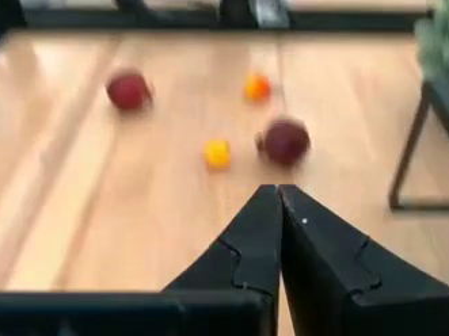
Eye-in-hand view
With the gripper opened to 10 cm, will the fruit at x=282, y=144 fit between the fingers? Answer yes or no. yes
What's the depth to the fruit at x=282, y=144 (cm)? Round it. 43
